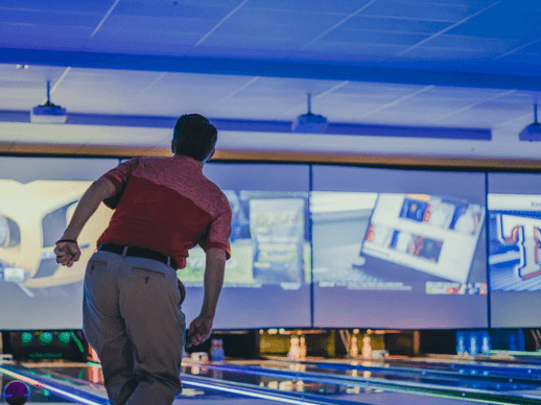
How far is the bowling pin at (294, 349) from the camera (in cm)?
1116.4
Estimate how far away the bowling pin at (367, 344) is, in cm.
1156.2
